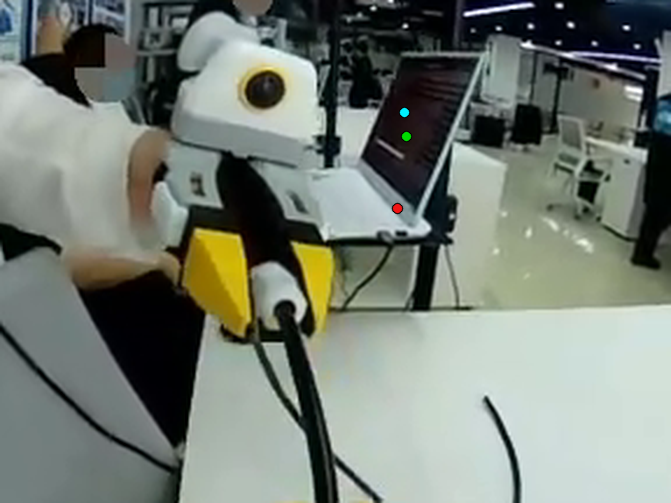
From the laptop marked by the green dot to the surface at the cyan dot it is 0.061 m.
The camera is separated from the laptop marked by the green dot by 0.735 m.
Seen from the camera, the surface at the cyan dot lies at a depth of 0.772 m.
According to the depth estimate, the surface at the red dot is 0.697 m from the camera.
